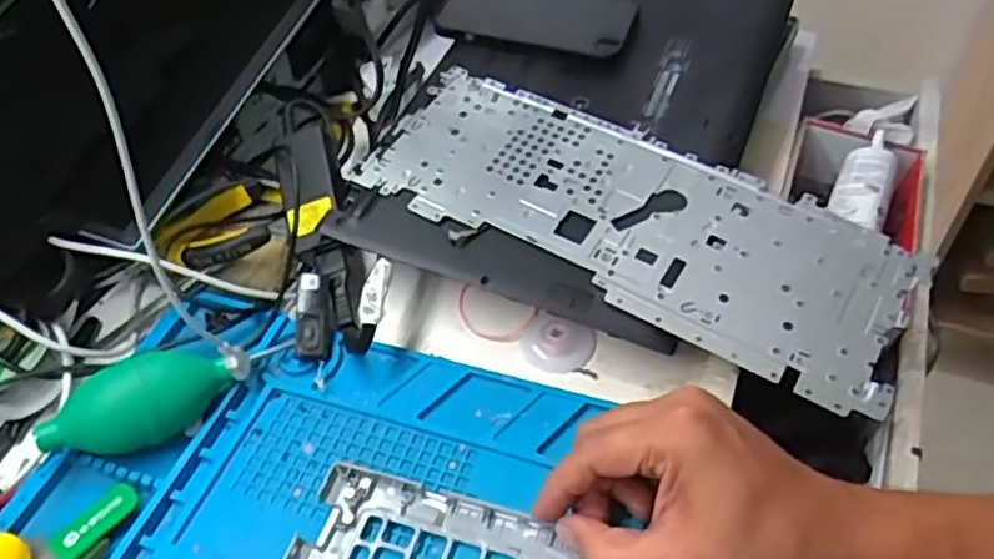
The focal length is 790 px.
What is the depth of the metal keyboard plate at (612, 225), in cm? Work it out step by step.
Opposite edges: (372, 151), (892, 398)
True size ~ 36.7 cm
Apparent size = sqrt((892 - 372)**2 + (398 - 151)**2) = 576 px
Distance = focal length * true size / apparent size = 790 * 36.7 / 576 = 50.3 cm
